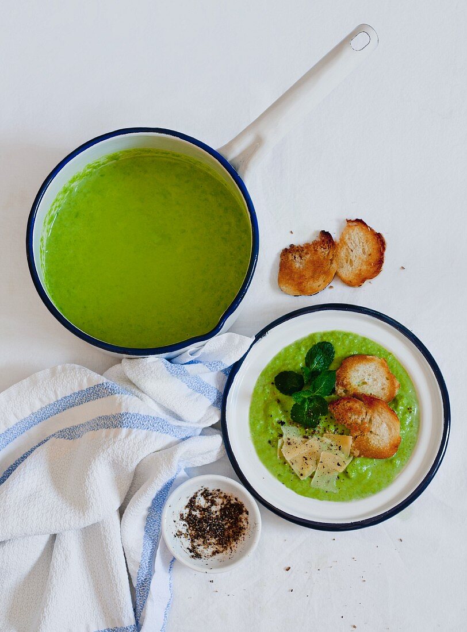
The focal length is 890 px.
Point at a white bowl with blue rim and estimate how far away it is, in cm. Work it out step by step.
Pixel: (418, 455)
Edge pixels: (225, 446), (447, 392)
Size in pixels = sqrt((447 - 225)**2 + (446 - 392)**2) = 228 px
True size ~ 20.4 cm
Depth = focal length * true size / size in pixels = 890 * 20.4 / 228 = 79.6 cm
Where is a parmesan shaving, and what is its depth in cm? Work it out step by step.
Pixel: (329, 471)
Edge pixels: (318, 488), (340, 454)
Size in pixels = sqrt((340 - 318)**2 + (488 - 454)**2) = 40 px
True size ~ 3.7 cm
Depth = focal length * true size / size in pixels = 890 * 3.7 / 40 = 82.3 cm
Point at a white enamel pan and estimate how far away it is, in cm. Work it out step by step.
Pixel: (218, 160)
Edge pixels: (38, 292), (375, 39)
Size in pixels = sqrt((375 - 38)**2 + (292 - 39)**2) = 421 px
True size ~ 32.8 cm
Depth = focal length * true size / size in pixels = 890 * 32.8 / 421 = 69.3 cm
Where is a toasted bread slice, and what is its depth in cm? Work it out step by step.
Pixel: (369, 426)
Edge pixels: (341, 398), (395, 452)
Size in pixels = sqrt((395 - 341)**2 + (452 - 398)**2) = 76 px
True size ~ 6.7 cm
Depth = focal length * true size / size in pixels = 890 * 6.7 / 76 = 78.5 cm
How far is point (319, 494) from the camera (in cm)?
79.1
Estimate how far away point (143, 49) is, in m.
0.807
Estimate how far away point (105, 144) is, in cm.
71.1
